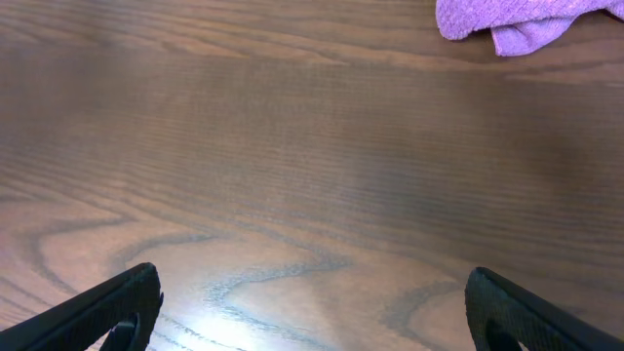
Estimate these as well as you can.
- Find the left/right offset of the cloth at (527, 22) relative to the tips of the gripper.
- 18.1 cm right
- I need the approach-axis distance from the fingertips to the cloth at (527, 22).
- Approx. 22.0 cm
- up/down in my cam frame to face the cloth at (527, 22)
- Up
